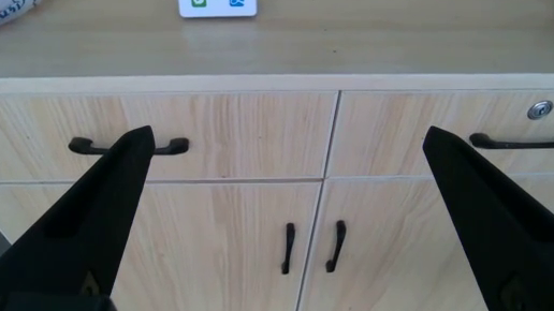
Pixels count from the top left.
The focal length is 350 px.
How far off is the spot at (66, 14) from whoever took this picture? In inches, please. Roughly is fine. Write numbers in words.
seventeen inches
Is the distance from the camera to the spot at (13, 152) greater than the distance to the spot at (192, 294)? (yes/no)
no
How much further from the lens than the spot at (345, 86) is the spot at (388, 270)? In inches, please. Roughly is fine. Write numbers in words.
ten inches
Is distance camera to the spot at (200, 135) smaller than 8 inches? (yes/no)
no
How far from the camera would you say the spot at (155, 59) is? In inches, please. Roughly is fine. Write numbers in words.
fourteen inches
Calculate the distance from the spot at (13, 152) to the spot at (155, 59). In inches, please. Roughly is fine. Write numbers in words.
eight inches
